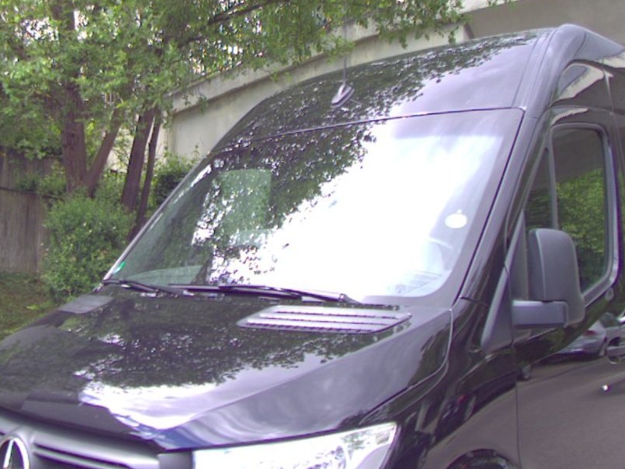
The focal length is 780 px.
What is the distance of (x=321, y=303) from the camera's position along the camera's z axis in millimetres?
2460

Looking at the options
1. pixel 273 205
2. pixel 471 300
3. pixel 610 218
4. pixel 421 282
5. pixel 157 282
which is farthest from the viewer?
pixel 273 205

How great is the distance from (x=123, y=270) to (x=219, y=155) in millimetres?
782

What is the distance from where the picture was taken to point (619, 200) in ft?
11.6

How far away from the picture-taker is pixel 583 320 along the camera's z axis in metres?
2.77

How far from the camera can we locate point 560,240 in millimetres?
2695

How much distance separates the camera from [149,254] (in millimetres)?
3601

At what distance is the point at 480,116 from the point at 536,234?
0.62 m

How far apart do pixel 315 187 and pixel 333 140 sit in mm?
1322

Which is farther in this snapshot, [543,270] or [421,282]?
[421,282]

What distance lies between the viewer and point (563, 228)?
9.91ft

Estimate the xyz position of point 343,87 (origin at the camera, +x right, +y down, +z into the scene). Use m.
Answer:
(0.12, -0.61, 3.51)

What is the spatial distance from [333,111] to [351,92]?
13cm

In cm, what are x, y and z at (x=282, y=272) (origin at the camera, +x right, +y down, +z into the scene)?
(-11, 13, 285)

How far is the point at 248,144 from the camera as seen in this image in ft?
12.2

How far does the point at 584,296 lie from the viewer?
117 inches

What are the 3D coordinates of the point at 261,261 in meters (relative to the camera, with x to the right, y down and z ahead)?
(-0.19, 0.09, 2.89)

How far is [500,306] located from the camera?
8.31 ft

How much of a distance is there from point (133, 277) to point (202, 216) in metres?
0.82

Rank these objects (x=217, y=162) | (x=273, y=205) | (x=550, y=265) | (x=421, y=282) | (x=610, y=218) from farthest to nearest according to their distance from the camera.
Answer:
1. (x=273, y=205)
2. (x=217, y=162)
3. (x=610, y=218)
4. (x=421, y=282)
5. (x=550, y=265)

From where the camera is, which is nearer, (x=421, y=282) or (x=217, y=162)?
(x=421, y=282)

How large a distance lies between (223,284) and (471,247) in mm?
865

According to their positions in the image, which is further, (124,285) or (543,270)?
(124,285)
